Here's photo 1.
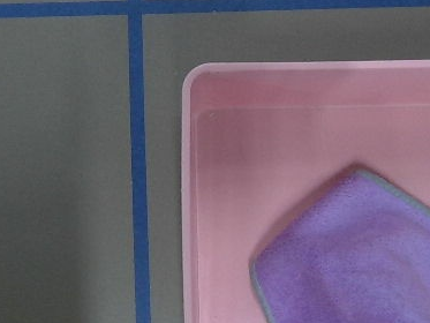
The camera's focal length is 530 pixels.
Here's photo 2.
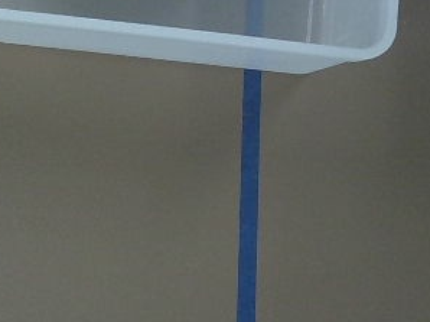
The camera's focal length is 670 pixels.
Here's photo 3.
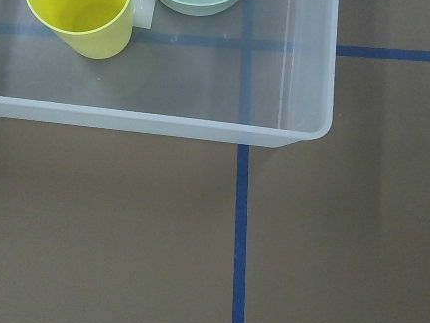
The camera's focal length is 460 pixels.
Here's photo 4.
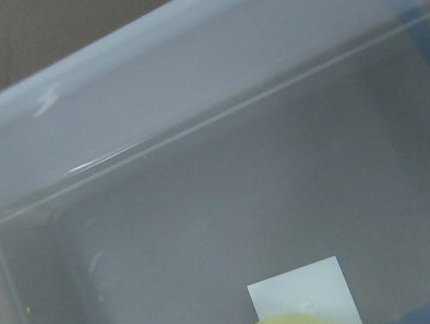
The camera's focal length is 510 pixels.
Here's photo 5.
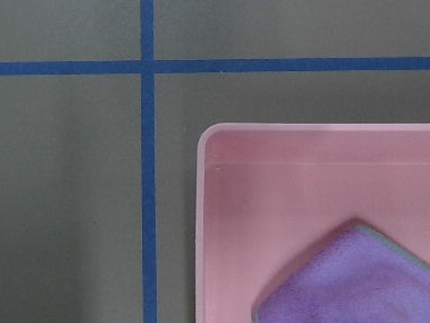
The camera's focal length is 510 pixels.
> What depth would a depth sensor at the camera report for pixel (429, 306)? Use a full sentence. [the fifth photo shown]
The range from the camera to pixel (429, 306) is 38.1 centimetres.
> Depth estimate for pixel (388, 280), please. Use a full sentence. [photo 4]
Looking through the camera, pixel (388, 280) is about 22.4 centimetres away.
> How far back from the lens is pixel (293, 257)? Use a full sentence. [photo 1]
Pixel (293, 257) sits 36.4 centimetres from the camera.
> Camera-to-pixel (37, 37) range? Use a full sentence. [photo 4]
Relative to the camera, pixel (37, 37) sits at a depth of 27.2 centimetres.
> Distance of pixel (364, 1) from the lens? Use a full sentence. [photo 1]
Pixel (364, 1) is at a depth of 38.9 centimetres.
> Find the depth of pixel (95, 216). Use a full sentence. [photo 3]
The depth of pixel (95, 216) is 38.4 centimetres.
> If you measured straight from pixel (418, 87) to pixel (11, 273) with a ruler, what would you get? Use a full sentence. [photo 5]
The vector from pixel (418, 87) to pixel (11, 273) has a length of 33.9 centimetres.
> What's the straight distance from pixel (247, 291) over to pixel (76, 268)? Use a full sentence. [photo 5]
The direct distance between pixel (247, 291) and pixel (76, 268) works out to 12.7 centimetres.
